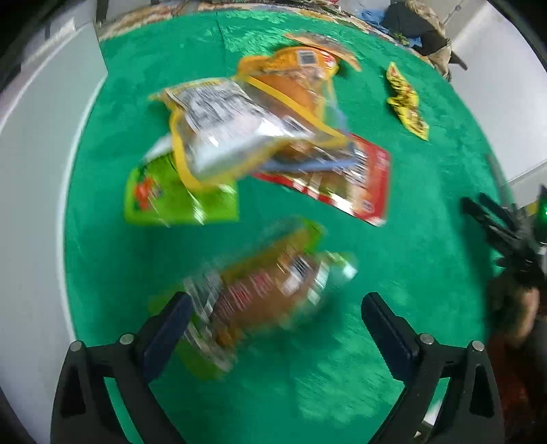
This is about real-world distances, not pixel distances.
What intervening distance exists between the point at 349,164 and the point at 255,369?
0.537 feet

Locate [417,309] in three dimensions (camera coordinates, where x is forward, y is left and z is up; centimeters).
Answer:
(15.5, -13.1, -7.0)

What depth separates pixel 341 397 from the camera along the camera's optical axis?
12.5 cm

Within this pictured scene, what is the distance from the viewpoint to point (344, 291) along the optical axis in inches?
5.77

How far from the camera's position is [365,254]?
15.7cm

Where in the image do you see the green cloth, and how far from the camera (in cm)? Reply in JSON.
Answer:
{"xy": [410, 239], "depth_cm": 17.0}

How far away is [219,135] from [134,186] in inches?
2.83

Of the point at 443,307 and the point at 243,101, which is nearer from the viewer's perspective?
the point at 243,101

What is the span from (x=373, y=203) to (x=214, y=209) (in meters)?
0.13

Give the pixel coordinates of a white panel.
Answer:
[44,143]

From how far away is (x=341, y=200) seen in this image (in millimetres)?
162

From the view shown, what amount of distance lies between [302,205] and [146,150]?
13.8 cm

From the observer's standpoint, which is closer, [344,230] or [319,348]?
[319,348]

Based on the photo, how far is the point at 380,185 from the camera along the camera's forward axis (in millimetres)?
176

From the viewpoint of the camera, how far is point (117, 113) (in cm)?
14.6

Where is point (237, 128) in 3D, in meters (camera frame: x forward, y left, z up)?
(0.112, 0.023, 0.062)

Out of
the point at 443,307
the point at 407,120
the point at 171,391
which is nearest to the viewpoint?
the point at 171,391

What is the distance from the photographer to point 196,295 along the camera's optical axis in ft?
0.40

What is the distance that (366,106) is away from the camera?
0.21m
